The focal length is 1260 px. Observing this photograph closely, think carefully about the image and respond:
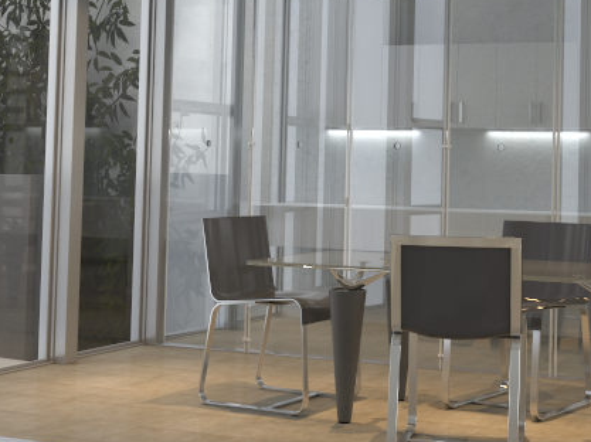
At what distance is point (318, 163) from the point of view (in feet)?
25.9

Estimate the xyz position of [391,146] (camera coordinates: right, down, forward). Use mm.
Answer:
(586, -452, 7644)

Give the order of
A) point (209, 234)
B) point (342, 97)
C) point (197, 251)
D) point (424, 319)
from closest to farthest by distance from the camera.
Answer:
point (424, 319), point (209, 234), point (342, 97), point (197, 251)

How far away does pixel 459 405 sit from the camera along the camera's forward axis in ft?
20.9

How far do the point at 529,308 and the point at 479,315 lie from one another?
95 cm

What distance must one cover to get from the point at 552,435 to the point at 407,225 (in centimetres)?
217

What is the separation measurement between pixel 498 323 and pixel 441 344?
2.37 m

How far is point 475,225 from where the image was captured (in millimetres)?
7385

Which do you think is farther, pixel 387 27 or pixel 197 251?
pixel 197 251

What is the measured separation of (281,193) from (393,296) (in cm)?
286

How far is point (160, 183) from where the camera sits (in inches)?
332

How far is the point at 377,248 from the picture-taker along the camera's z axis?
772 cm

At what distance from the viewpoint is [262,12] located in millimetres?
8012

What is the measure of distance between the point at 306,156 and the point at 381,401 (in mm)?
1966

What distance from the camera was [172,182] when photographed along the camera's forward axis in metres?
8.43

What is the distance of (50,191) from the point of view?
25.1 feet

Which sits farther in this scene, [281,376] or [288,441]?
[281,376]

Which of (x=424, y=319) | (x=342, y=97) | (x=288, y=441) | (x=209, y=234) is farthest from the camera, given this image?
(x=342, y=97)

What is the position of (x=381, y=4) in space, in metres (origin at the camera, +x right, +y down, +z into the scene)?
(0.53, -1.33, 7.65)

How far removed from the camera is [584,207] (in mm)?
7091

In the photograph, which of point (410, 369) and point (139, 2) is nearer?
point (410, 369)

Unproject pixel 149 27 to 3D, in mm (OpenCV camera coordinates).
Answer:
(-963, -1284, 8403)

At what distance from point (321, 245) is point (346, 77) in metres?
1.06
